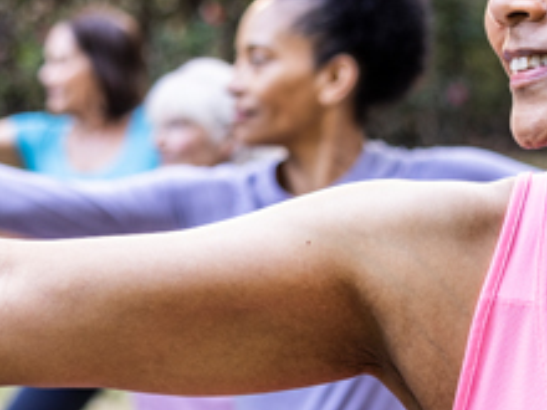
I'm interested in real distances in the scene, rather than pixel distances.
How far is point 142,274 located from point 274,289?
0.49ft

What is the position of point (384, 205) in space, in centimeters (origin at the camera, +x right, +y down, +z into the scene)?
(13, 0, 167)

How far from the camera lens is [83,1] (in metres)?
11.4

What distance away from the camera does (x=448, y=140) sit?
37.9ft

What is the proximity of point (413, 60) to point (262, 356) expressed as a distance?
189 centimetres

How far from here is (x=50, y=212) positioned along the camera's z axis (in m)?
2.93

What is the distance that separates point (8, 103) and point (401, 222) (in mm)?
9469

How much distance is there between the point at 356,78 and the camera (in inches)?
128

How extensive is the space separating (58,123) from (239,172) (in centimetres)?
231

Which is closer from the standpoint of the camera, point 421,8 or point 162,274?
point 162,274

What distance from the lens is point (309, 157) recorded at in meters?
3.19

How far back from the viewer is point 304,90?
3179 millimetres

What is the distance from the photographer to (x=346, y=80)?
3229 mm

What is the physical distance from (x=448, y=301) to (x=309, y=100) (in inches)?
62.2

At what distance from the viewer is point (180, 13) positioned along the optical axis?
38.3 feet

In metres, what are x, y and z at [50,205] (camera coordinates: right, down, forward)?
(-0.46, 0.00, 2.92)

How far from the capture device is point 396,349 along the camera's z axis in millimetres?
1682

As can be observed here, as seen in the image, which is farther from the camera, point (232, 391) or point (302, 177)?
point (302, 177)

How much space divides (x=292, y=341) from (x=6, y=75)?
940cm

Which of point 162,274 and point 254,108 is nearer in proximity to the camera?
point 162,274

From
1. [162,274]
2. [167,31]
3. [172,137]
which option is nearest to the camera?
[162,274]

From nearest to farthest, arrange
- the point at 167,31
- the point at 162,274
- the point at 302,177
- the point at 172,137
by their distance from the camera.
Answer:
the point at 162,274
the point at 302,177
the point at 172,137
the point at 167,31

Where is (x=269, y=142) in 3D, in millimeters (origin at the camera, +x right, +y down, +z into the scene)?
(-10, -140, 3216)
